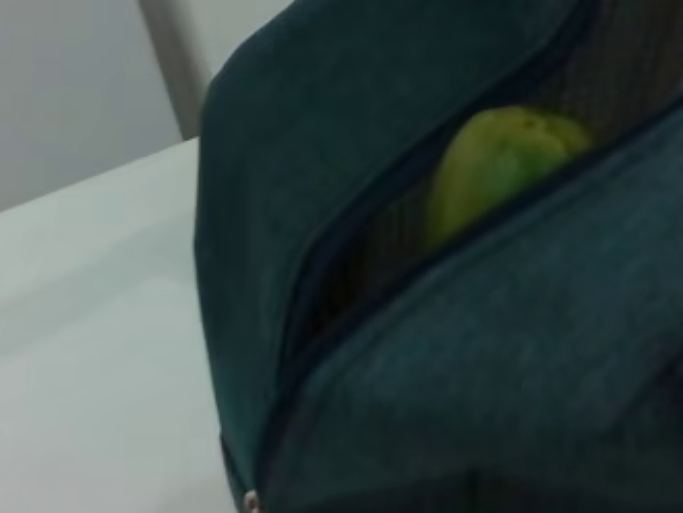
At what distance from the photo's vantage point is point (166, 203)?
2.403 feet

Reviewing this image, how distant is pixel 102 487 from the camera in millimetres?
487

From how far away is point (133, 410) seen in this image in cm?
53.4

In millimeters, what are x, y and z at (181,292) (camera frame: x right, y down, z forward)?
(-81, 18, 628)

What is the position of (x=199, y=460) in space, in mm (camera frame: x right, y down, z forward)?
(-56, 81, 492)

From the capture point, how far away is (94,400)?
0.550m

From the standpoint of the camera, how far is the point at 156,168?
789 millimetres

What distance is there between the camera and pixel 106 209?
29.35 inches

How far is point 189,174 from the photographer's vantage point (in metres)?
0.770

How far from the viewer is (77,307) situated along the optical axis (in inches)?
25.11

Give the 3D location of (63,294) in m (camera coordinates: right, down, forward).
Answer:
(-0.147, 0.020, 0.654)

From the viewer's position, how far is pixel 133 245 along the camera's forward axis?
69.1 cm
